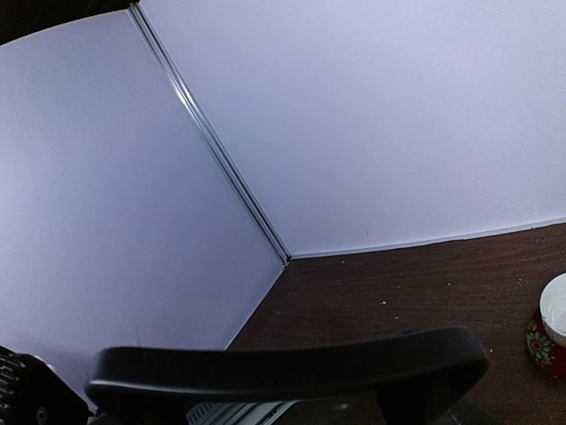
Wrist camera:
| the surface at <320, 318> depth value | 633 mm |
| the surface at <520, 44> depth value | 362 mm |
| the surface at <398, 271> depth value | 634 mm |
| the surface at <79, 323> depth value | 486 mm |
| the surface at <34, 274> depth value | 437 mm |
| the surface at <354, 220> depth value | 767 mm |
